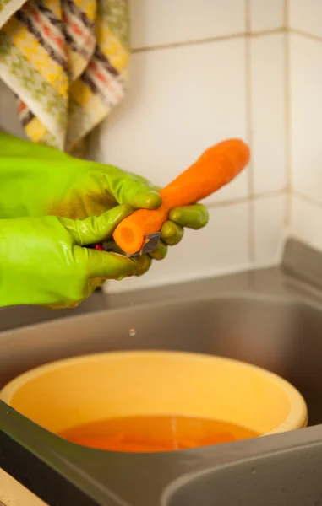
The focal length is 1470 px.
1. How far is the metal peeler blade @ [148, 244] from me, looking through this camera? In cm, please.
159.9
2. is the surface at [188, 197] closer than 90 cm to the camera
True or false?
False
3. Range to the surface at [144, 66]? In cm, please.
188.9
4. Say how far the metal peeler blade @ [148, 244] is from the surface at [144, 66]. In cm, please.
37.1
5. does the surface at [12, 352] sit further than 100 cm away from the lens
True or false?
True
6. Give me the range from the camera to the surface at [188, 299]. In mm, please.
1932
